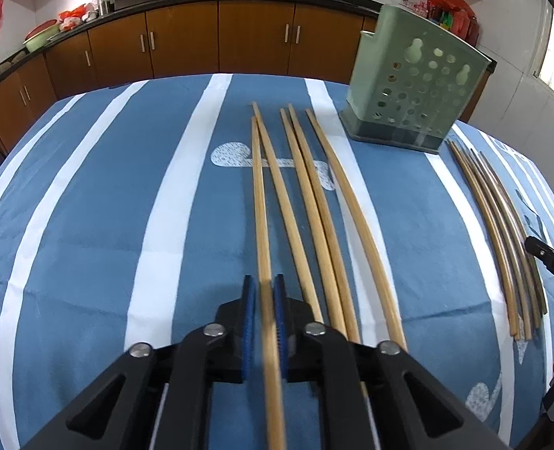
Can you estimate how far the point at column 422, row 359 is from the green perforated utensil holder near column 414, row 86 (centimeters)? 22.3
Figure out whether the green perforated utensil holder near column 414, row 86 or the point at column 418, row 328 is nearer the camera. point at column 418, row 328
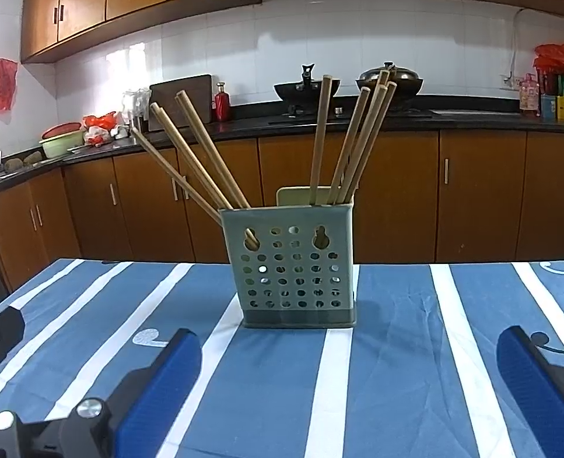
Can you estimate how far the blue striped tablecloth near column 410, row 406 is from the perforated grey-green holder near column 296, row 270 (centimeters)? 17.7
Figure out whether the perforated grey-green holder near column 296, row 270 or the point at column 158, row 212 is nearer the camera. perforated grey-green holder near column 296, row 270
